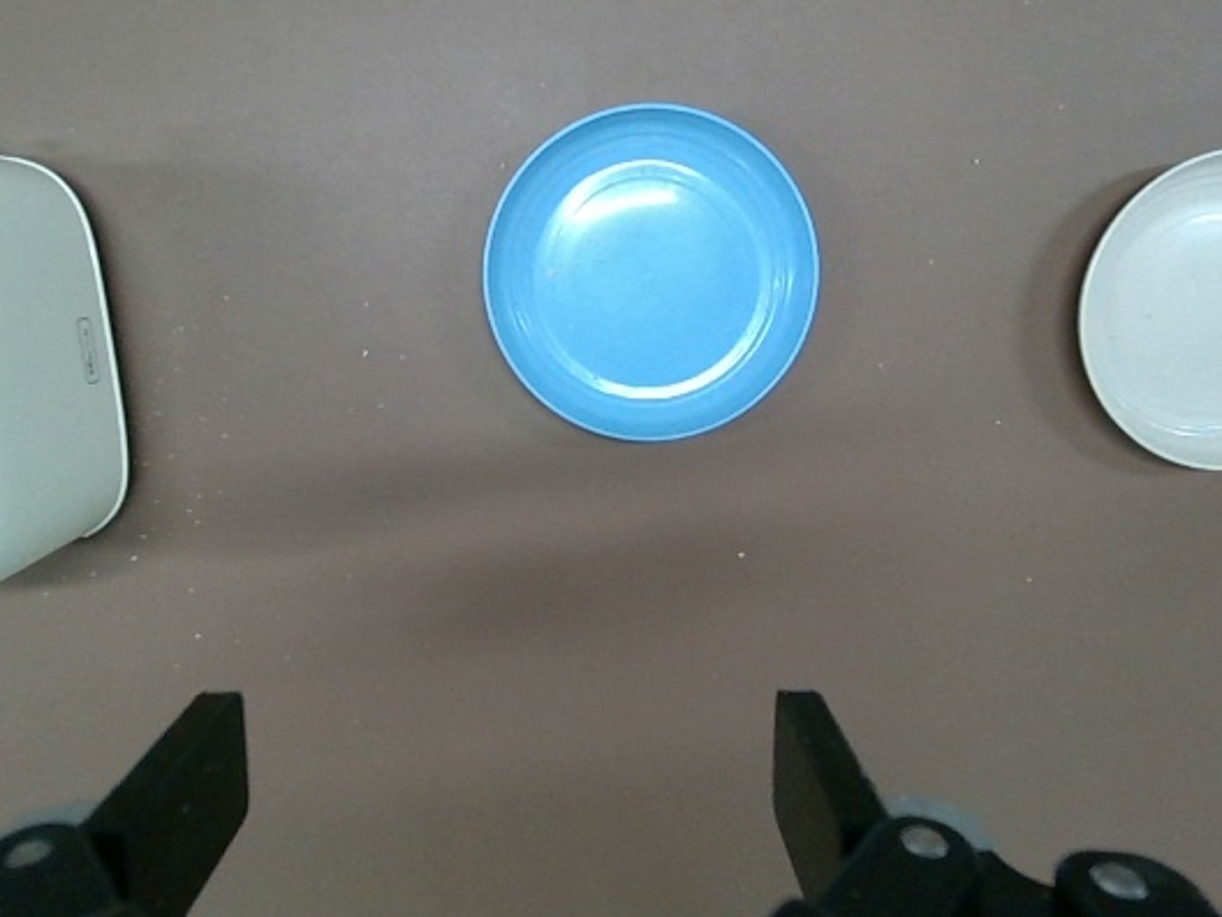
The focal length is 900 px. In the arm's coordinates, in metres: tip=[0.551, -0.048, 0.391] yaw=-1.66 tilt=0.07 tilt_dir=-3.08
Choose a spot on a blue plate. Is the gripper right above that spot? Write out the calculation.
Blue plate: pixel (651, 255)
Going straight down, the gripper lands at: (546, 378)
Offset right in the picture ≈ 0.066 m
Offset up in the picture ≈ 0.071 m
Picture right, in the arm's axes = (cos(yaw), sin(yaw)) = (cos(-1.66), sin(-1.66)) = (-0.089, -0.996)
Picture up, in the arm's axes = (-sin(yaw), cos(yaw)) = (0.996, -0.089)
Move = offset right × picture right + offset up × picture up = 0.066 × (-0.089, -0.996) + 0.071 × (0.996, -0.089) = (0.065, -0.072) m
Goal = tip + move = (0.551, -0.048) + (0.065, -0.072) = (0.616, -0.120) m
Distance to move = √(0.065² + (-0.072)²) = 0.097 m
Lined up (within 0.02 m)? 0.097 ≥ 0.02, so no
